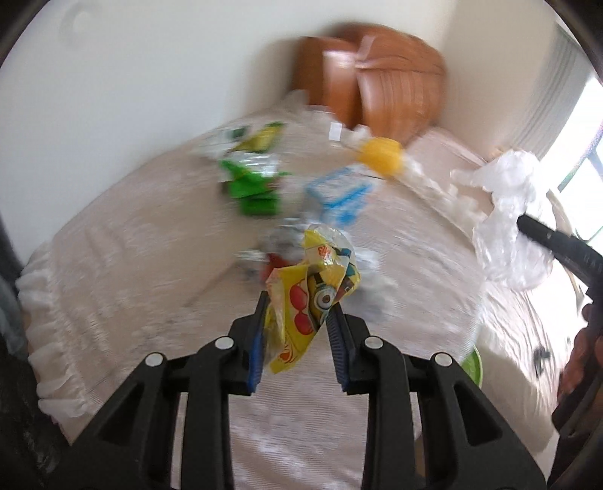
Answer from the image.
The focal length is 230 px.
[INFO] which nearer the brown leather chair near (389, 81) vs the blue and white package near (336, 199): the blue and white package
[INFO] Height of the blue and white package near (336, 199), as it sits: 6.2 cm
